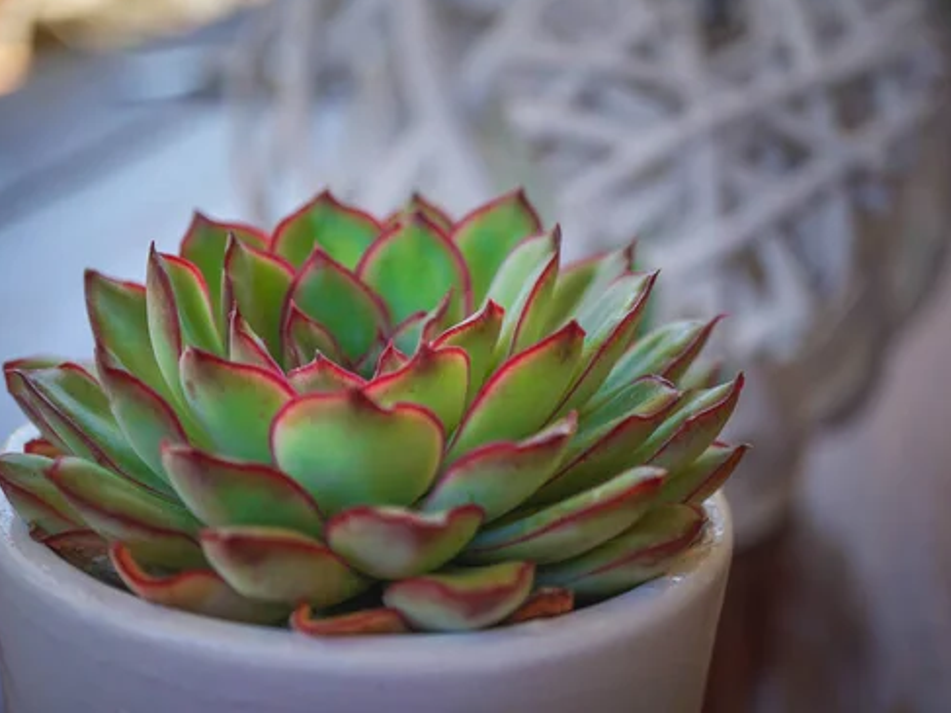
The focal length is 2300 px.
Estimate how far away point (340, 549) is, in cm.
30.0
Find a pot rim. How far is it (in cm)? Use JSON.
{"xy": [342, 651], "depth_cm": 29.5}
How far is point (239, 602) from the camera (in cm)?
30.4
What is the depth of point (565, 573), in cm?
31.8
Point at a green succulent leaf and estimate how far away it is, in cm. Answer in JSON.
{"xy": [569, 522], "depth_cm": 30.8}
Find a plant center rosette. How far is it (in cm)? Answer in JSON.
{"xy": [375, 426], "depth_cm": 30.0}
